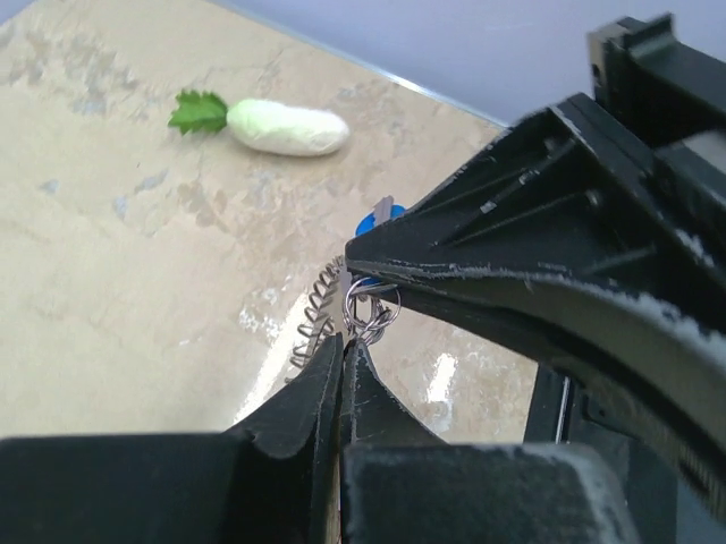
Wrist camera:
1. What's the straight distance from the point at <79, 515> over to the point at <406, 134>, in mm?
roughly 561 millimetres
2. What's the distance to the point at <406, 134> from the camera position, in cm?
roughly 55 centimetres
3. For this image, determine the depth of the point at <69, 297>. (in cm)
roughly 39 centimetres
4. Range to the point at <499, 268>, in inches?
roughly 4 inches
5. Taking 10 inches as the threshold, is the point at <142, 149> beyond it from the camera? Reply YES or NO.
YES
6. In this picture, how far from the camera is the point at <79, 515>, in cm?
roughly 3 centimetres
